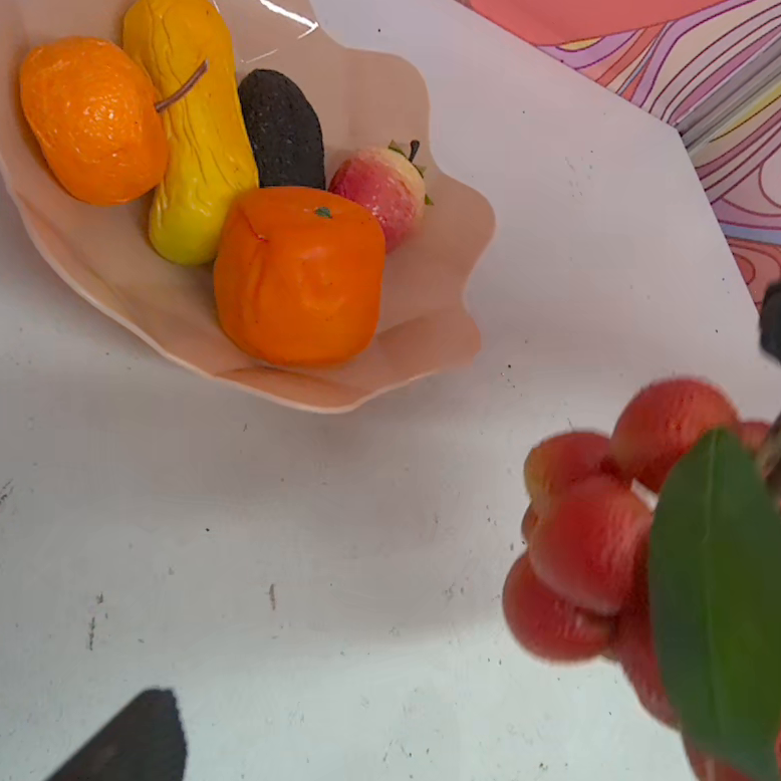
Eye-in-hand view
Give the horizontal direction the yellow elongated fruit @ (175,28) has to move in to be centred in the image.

Right

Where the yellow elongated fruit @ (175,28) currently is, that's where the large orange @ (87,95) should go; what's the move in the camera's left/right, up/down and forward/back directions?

Right by 0.011 metres, up by 0.045 metres, forward by 0.049 metres

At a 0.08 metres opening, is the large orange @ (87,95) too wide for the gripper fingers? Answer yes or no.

No

